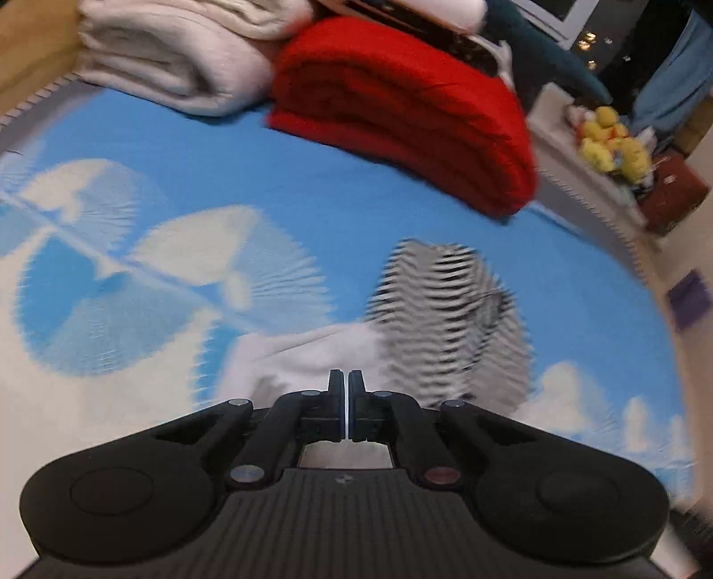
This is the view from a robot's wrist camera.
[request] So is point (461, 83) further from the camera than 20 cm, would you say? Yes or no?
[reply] yes
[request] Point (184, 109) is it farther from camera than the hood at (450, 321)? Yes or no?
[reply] yes
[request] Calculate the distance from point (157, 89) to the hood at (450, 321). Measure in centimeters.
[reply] Estimated: 72.2 cm.
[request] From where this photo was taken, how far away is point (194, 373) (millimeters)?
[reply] The camera is 311 mm from point (194, 373).
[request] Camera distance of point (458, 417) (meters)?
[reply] It's about 0.084 m away.
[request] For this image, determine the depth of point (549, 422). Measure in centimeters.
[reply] Depth: 42.0 cm.
